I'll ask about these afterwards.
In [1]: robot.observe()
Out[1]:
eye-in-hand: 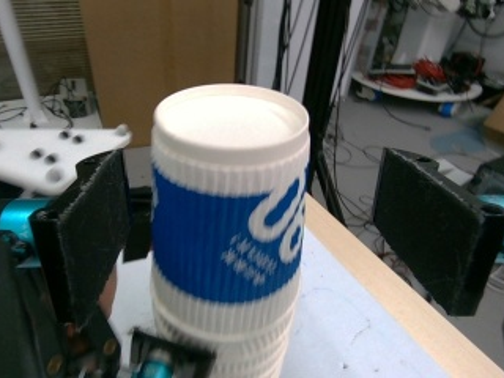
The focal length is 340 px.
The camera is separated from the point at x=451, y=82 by 255 centimetres.
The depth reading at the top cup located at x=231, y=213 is 12 centimetres.
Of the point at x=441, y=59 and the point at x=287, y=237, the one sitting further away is the point at x=441, y=59.
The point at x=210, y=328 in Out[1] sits 14 centimetres from the camera.
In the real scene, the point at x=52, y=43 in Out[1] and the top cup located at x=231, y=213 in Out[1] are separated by 229 centimetres, point to point.
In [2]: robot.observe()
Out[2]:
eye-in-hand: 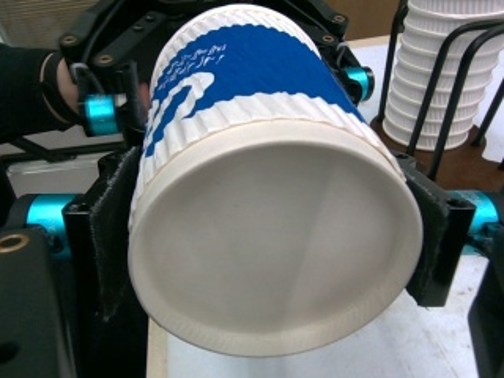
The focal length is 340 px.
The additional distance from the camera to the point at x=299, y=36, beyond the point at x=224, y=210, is 3 centimetres.
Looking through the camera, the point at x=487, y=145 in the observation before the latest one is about 222 centimetres away.
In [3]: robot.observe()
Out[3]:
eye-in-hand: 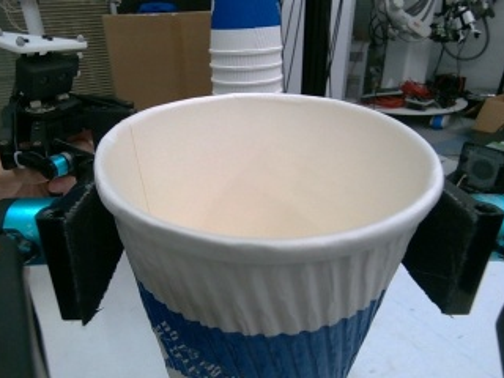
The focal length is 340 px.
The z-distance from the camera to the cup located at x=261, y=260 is 5 centimetres.
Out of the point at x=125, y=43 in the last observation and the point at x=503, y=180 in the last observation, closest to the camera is the point at x=503, y=180 in the last observation.
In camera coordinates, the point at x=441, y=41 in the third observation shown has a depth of 265 centimetres.
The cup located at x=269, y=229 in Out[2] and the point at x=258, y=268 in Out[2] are 1 centimetre apart.
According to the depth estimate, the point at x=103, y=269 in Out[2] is 8 centimetres from the camera.
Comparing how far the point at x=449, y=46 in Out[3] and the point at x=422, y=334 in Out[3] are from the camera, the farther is the point at x=449, y=46 in Out[3].
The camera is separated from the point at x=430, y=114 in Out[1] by 256 centimetres.
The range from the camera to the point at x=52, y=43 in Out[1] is 190 centimetres.
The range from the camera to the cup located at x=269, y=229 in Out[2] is 7 centimetres.
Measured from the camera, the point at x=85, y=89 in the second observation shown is 13 centimetres away.
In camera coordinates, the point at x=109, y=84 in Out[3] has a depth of 226 centimetres.
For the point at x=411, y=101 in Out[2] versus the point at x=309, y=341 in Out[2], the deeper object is the point at x=411, y=101 in Out[2].
